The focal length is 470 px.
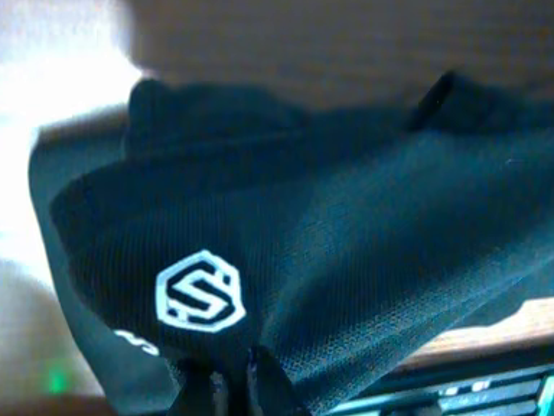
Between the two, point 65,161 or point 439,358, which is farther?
point 439,358

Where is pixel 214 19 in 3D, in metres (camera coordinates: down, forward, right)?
(-0.093, 0.227, -0.031)

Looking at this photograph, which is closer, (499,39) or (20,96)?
(20,96)

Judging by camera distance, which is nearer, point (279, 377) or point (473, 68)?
point (279, 377)

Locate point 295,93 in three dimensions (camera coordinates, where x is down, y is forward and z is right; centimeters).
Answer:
(-6.2, 25.3, 0.9)

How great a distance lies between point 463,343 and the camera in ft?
1.177

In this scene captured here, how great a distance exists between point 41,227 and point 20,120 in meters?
0.058

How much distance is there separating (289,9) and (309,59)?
0.027m

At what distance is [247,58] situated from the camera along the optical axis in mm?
239

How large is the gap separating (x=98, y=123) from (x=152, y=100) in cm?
3.1

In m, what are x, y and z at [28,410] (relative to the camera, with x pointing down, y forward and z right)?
(0.129, 0.284, -0.158)

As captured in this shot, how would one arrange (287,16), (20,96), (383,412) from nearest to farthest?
1. (20,96)
2. (287,16)
3. (383,412)

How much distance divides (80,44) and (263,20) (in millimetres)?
90

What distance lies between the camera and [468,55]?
0.272 meters

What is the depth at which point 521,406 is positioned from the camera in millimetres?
373

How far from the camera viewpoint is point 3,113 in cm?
21.6

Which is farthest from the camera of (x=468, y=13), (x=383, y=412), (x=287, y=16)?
(x=383, y=412)

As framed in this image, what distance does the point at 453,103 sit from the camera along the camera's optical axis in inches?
10.75

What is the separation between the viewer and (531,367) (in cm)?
36.1

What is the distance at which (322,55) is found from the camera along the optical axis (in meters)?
0.249

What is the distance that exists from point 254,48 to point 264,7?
2.0 cm

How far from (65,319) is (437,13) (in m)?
0.271

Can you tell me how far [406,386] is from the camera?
339 mm
